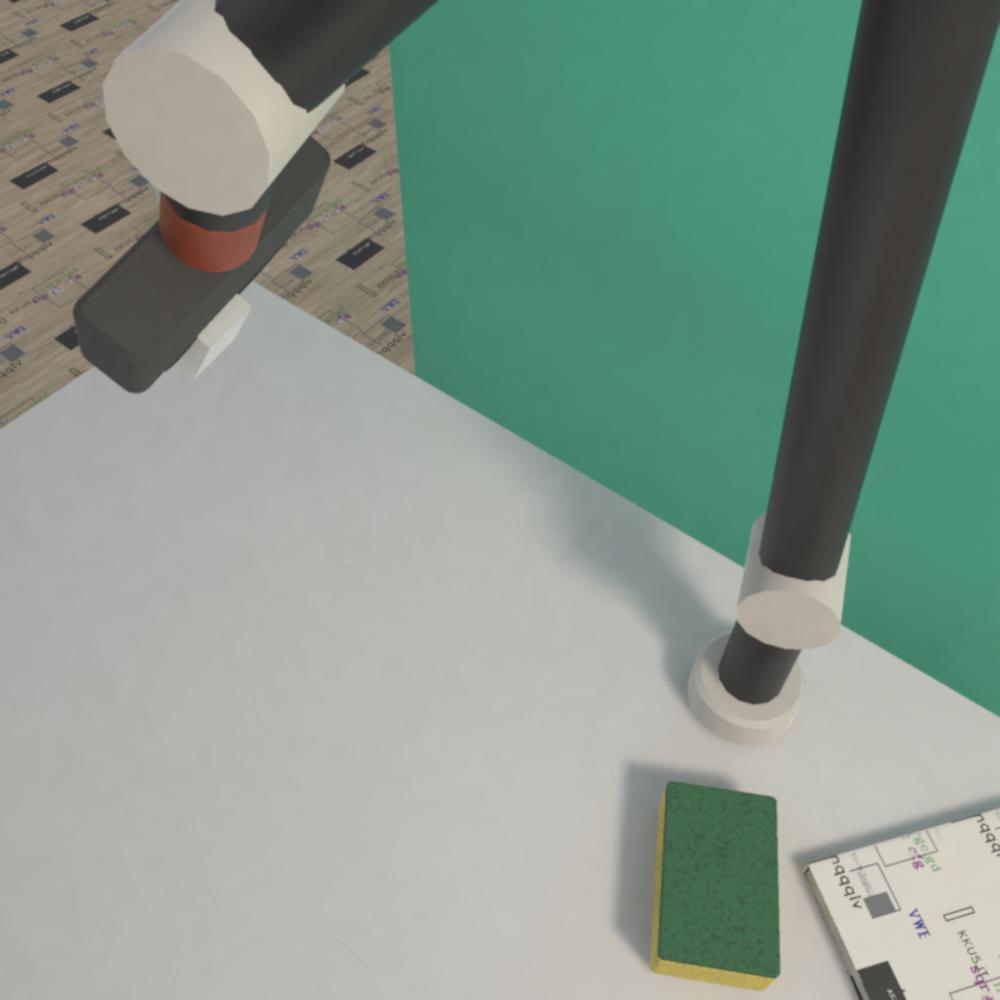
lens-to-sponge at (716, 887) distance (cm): 57.6
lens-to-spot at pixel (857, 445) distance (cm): 45.6
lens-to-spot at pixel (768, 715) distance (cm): 65.0
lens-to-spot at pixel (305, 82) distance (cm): 31.0
